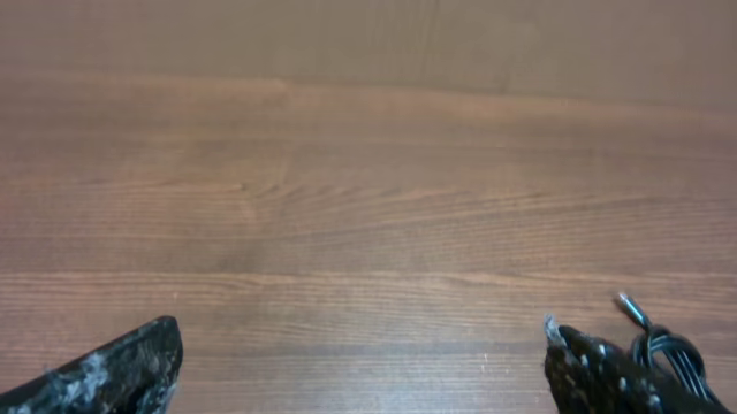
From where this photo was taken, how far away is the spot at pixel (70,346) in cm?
28.8 cm
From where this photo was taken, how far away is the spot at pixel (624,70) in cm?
63.7 cm
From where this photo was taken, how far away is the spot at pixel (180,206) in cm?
39.8 cm
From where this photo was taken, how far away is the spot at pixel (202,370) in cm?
28.5 cm
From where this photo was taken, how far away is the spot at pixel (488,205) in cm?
44.5 cm
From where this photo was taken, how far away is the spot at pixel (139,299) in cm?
32.0 cm
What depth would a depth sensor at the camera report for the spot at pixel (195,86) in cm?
56.9 cm
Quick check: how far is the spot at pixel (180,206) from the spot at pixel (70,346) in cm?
15.8 cm
